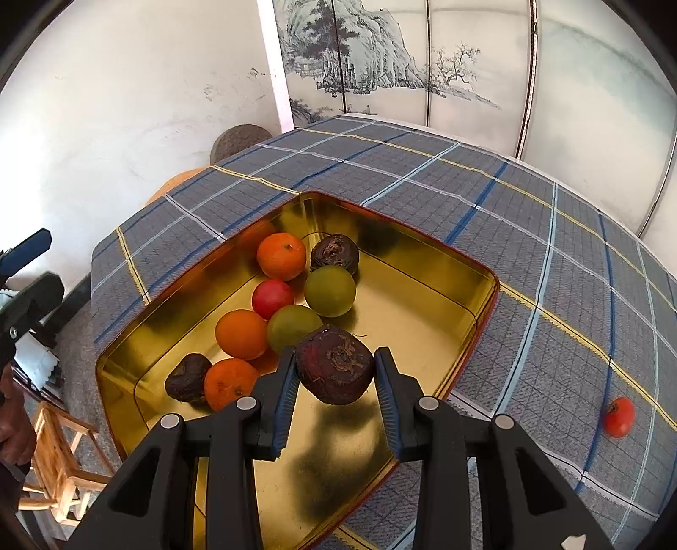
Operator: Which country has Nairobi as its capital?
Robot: Kenya
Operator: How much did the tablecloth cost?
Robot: Can't tell from the photo
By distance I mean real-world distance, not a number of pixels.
Operator: How far would I have to move to get from the spot at (198, 379) to the spot at (364, 332) in a straight line? Round it.
Robot: approx. 12 cm
Operator: How long would a straight line from the gold tin tray at (423, 322) to the dark brown fruit at (334, 365) be? Round it.
Robot: approx. 10 cm
Operator: The spot at (421, 229) to the spot at (208, 138), how far? Round it.
Robot: approx. 156 cm
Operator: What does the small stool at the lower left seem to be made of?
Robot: Wood
Operator: Given 4 cm, is the spot at (334, 371) nearer the camera than that?
Robot: no
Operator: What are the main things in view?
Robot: Gripper, tray, fruits and vegetables, covered table, stool, painted screen
